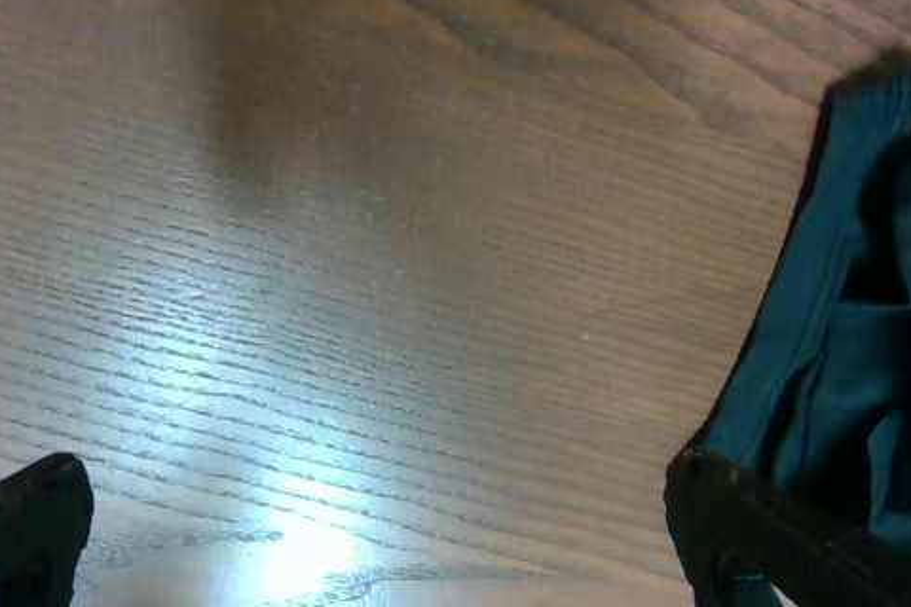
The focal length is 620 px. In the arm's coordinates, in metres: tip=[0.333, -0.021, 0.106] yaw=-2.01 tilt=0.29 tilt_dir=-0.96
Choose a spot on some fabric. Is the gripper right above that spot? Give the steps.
Fabric: pixel (851, 406)
Going straight down, the gripper lands at: (327, 297)
Offset right in the picture ≈ 0.209 m
Offset up in the picture ≈ -0.051 m
Picture right, in the arm's axes = (cos(yaw), sin(yaw)) = (cos(-2.01), sin(-2.01)) = (-0.425, -0.905)
Picture up, in the arm's axes = (-sin(yaw), cos(yaw)) = (0.905, -0.425)
Move = offset right × picture right + offset up × picture up = 0.209 × (-0.425, -0.905) + (-0.051) × (0.905, -0.425) = (-0.135, -0.167) m
Target = tip + move = (0.333, -0.021) + (-0.135, -0.167) = (0.198, -0.188) m
Distance to move = √((-0.135)² + (-0.167)²) = 0.215 m
Lined up (within 0.02 m)? 0.215 ≥ 0.02, so no
